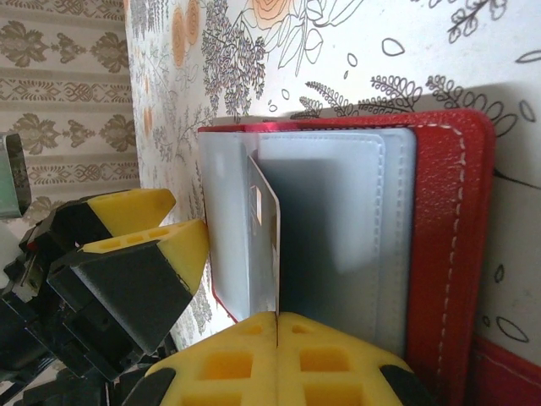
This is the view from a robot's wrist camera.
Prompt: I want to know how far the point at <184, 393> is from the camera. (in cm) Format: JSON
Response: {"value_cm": 5.6}

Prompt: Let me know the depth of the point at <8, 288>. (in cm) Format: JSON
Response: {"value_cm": 15.9}

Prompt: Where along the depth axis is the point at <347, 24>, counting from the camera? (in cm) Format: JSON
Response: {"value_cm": 8.4}

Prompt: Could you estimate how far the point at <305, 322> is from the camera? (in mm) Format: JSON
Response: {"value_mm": 82}

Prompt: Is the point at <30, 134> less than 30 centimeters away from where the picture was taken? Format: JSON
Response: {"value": false}

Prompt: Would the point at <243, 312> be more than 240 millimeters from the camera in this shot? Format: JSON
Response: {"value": false}

